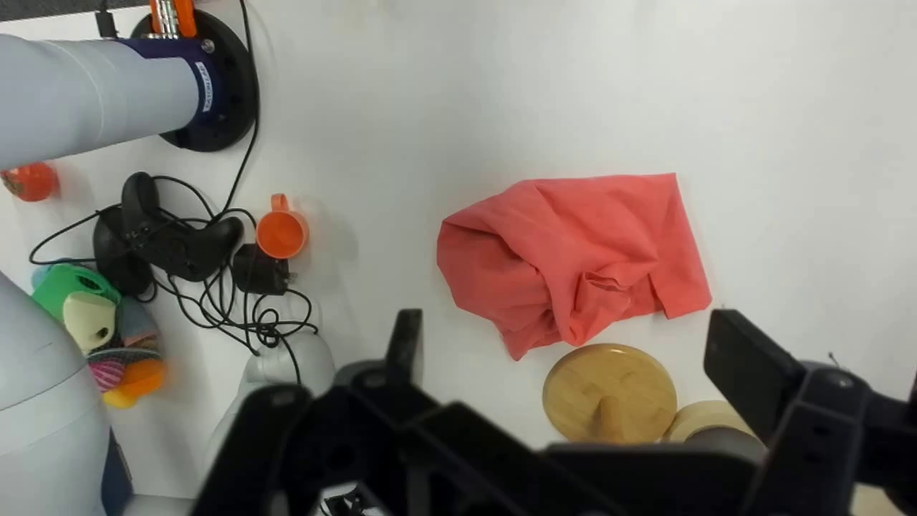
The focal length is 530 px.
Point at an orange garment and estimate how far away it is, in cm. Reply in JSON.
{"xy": [567, 243], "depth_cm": 51.6}
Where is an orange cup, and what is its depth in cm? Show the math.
Location: (281, 234)
Opposite edges: (270, 256), (294, 210)
Apparent size = √((294 − 270)² + (256 − 210)²) = 52 px
Real size ≈ 6.3 cm
Depth = focal length × real size / apparent size = 530 × 6.3 / 52 = 64.2 cm
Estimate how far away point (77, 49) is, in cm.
43.6
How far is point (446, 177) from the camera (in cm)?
61.4
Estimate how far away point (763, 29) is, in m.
0.493
